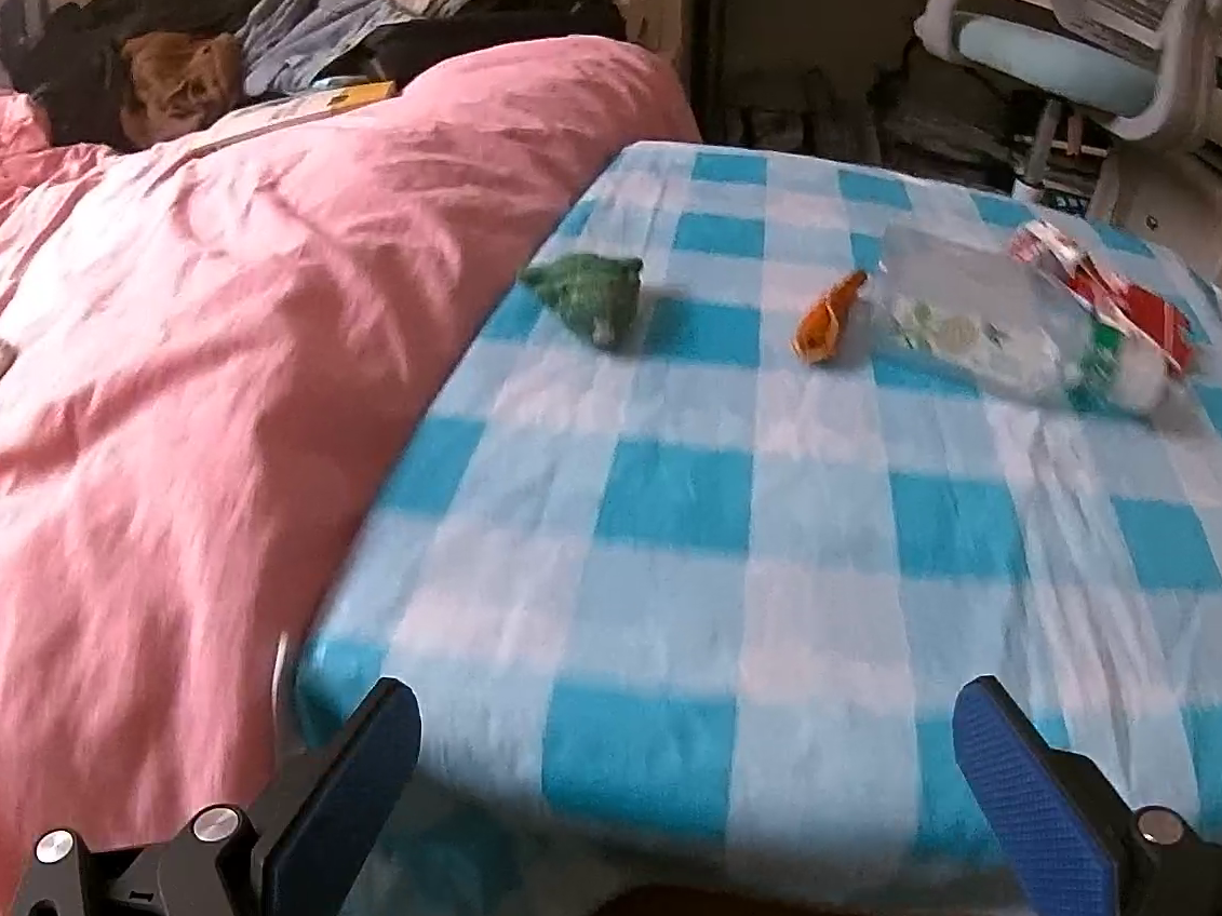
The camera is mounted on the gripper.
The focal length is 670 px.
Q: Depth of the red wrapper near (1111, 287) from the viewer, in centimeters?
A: Roughly 34.8 cm from the viewpoint.
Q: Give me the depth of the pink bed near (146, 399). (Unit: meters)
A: Roughly 0.225 m.
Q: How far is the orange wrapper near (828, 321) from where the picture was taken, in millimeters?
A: The depth is 304 mm.
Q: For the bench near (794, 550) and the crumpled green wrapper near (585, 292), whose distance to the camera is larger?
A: The crumpled green wrapper is the more distant one.
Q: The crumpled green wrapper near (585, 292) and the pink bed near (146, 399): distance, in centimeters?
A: Around 21.5 cm, point to point.
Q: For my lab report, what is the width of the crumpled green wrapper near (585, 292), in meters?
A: About 0.050 m.
